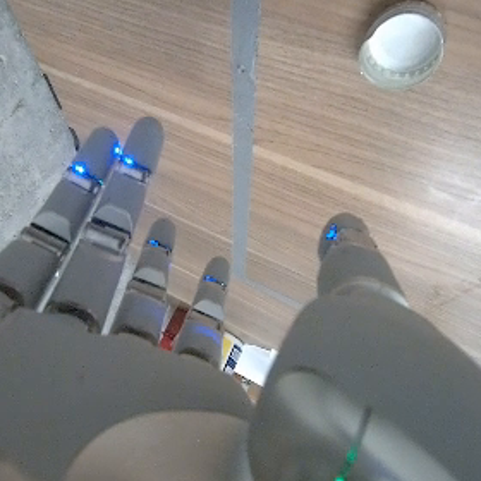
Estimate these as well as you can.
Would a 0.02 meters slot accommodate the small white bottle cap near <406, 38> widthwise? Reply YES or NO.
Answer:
NO
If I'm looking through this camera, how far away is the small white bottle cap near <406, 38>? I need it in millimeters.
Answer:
191
